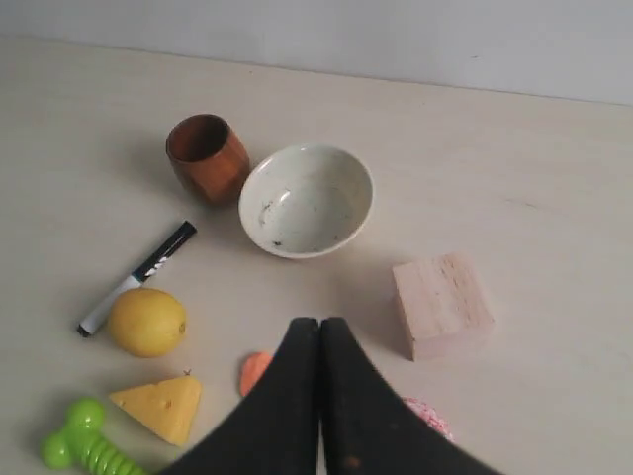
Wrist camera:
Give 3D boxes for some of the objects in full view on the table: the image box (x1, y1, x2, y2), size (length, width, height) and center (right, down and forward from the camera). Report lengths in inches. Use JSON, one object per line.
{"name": "pink block", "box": [393, 252, 494, 360], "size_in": [2.5, 2.5, 2.4], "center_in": [3.9, 2.4, 15.7]}
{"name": "yellow lemon", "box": [108, 288, 186, 357], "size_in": [2.3, 2.0, 2.3], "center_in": [-5.6, 3.2, 17.3]}
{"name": "white bowl", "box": [239, 144, 374, 258], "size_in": [4.9, 4.0, 1.9], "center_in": [-0.3, -1.3, 19.0]}

